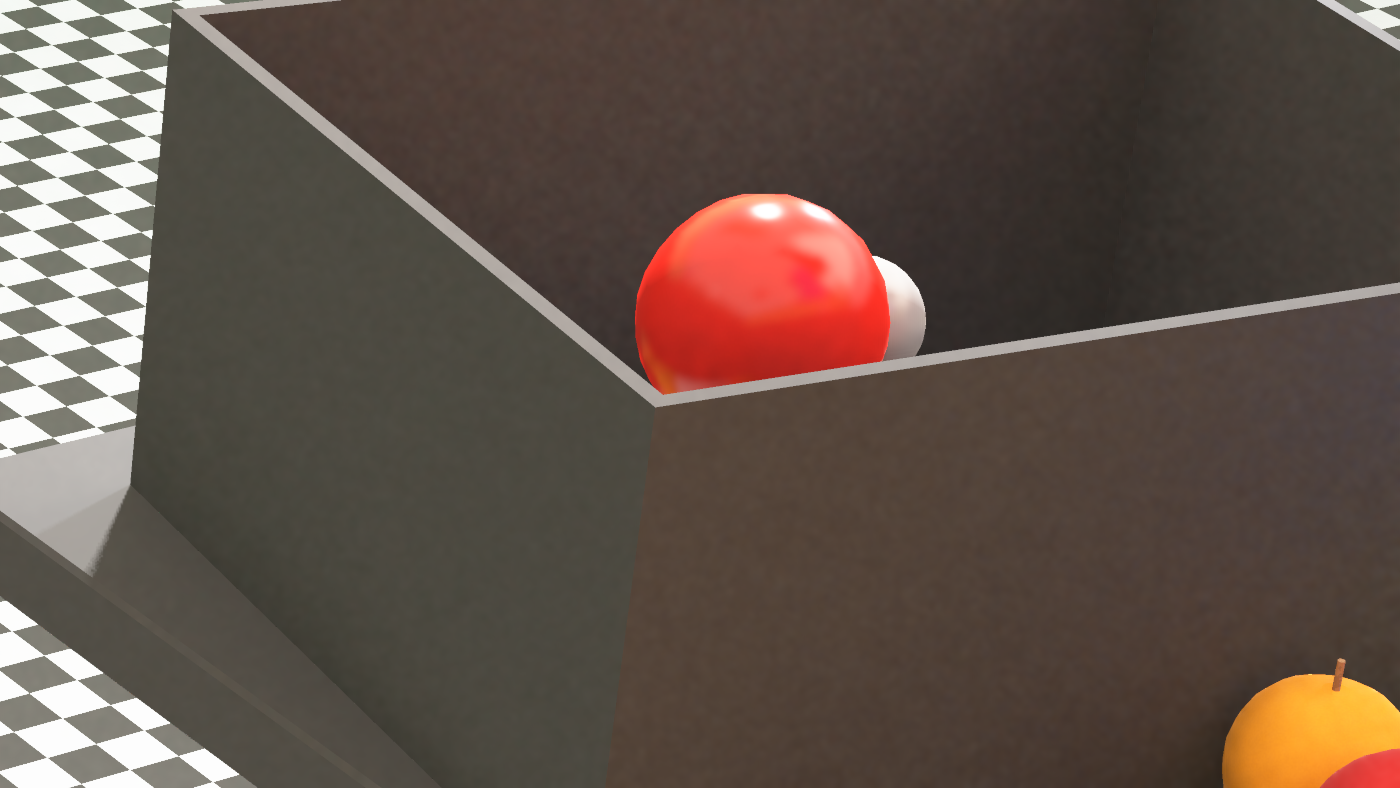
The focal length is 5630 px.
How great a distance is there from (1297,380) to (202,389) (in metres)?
0.358

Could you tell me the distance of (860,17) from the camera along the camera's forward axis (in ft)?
6.367

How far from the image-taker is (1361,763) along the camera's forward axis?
166.7cm

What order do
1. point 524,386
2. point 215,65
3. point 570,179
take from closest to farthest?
point 524,386 → point 215,65 → point 570,179

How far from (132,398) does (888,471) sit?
7.215 ft

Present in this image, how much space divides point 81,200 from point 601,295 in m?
2.180

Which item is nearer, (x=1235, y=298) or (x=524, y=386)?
(x=524, y=386)

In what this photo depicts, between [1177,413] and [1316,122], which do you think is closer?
[1177,413]

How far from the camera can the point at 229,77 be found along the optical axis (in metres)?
1.769

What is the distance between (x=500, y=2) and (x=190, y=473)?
18.6 cm

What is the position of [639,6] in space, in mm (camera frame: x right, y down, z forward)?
(-20, -130, 1888)

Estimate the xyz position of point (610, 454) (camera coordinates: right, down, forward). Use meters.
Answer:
(-0.025, 0.017, 1.598)

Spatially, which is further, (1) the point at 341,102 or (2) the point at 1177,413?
(1) the point at 341,102

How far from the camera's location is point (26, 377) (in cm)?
379.6

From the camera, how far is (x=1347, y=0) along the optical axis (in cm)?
476.7

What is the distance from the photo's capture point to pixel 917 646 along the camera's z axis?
166.8 cm

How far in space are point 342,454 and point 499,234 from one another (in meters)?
0.181

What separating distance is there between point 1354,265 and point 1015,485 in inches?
12.28

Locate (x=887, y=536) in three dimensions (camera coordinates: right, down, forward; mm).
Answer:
(55, 42, 1642)

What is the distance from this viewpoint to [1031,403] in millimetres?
1650

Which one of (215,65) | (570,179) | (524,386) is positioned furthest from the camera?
(570,179)

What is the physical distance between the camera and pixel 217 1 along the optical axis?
14.603ft

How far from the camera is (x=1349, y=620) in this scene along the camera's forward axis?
1.763m
